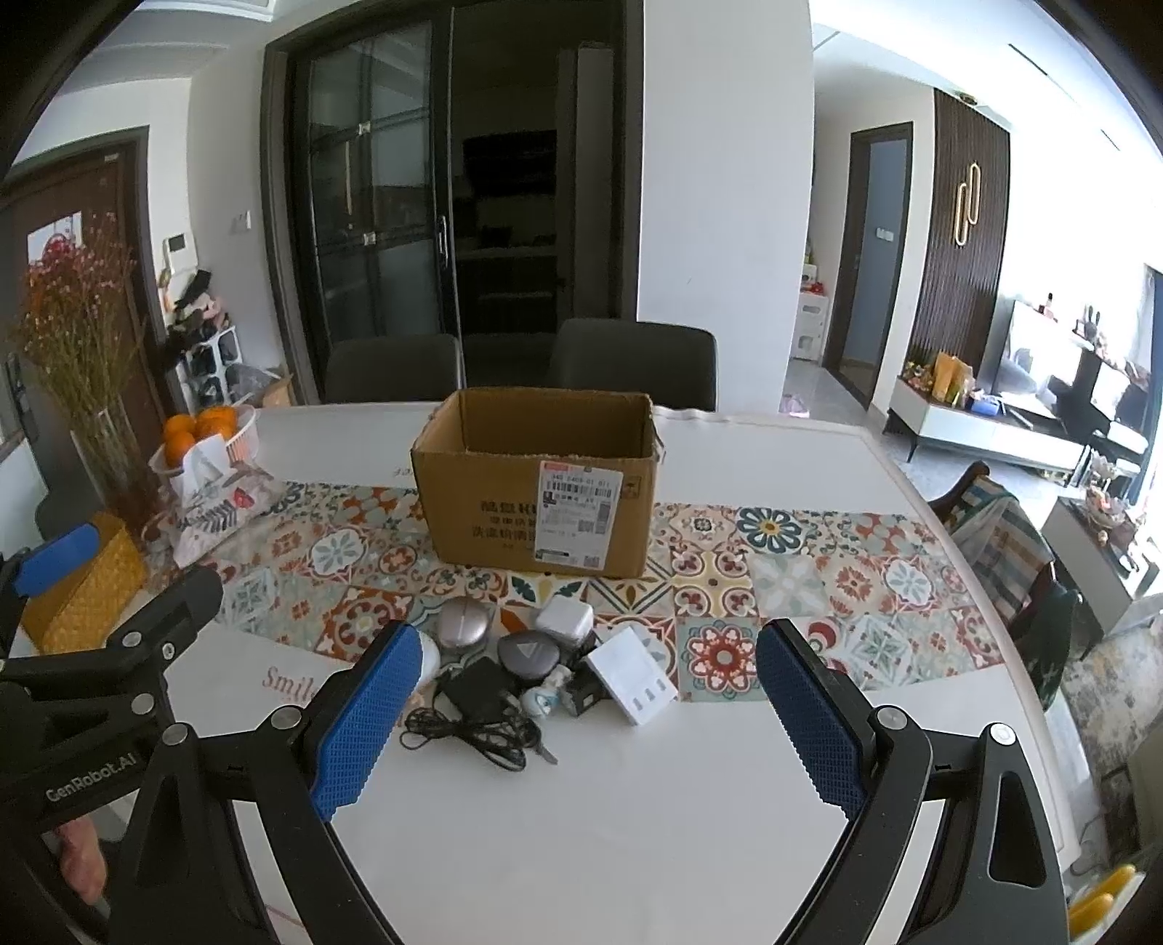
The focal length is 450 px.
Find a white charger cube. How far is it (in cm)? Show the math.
Pixel: (567, 618)
Edge pixels: (545, 606), (590, 632)
Size in the image = √((590 - 545)² + (632 - 606)²) = 52 px
Physical size ≈ 5.0 cm
Depth = focal length × physical size / size in the image = 450 × 5.0 / 52 = 43.3 cm
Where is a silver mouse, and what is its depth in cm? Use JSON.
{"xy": [462, 624], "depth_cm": 40.4}
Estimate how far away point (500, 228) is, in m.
2.670
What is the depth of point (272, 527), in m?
0.553
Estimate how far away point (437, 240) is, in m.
1.492
